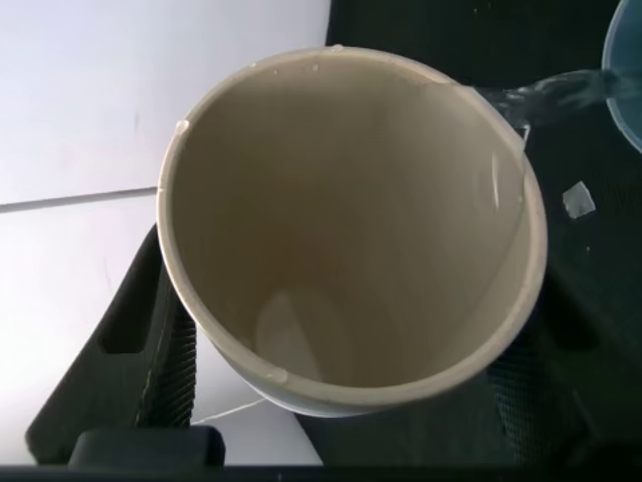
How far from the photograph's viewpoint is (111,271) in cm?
43.0

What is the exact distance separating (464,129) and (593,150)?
178mm

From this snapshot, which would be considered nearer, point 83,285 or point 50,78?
point 50,78

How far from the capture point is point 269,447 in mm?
627

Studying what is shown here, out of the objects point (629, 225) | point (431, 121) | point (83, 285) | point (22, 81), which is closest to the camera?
point (431, 121)

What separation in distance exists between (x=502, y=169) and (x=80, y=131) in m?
0.368

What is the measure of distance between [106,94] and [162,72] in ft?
0.166

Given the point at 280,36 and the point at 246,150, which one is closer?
the point at 246,150

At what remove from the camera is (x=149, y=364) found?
7.2cm

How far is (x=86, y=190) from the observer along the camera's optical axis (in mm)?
380

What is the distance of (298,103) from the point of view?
104 millimetres

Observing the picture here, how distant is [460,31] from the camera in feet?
0.946

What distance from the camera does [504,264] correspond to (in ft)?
0.297

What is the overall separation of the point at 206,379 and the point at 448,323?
0.556 m

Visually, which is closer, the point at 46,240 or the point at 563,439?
the point at 563,439

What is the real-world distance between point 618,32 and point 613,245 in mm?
146

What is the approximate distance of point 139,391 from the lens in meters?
0.068

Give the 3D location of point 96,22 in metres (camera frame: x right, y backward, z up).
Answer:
(-0.175, -0.322, 0.171)

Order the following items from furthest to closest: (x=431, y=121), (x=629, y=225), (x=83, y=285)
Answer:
1. (x=83, y=285)
2. (x=629, y=225)
3. (x=431, y=121)

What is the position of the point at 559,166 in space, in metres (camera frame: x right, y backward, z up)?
(0.134, -0.251, 0.042)

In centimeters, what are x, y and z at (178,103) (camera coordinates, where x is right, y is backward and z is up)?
(-13.0, -38.4, 12.5)

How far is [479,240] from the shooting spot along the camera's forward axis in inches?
3.93
